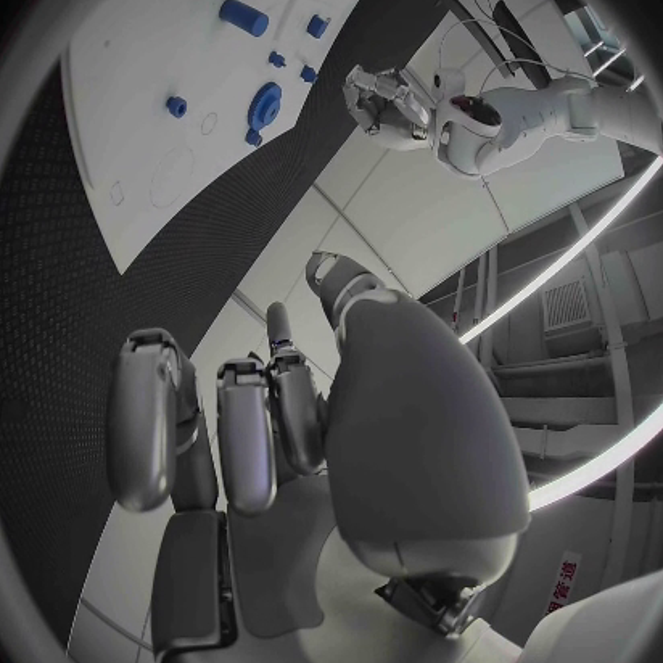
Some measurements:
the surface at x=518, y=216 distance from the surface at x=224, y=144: 185.8 cm
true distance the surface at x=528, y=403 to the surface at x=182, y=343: 266.7 cm
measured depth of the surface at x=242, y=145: 27.4 cm
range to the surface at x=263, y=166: 40.8 cm
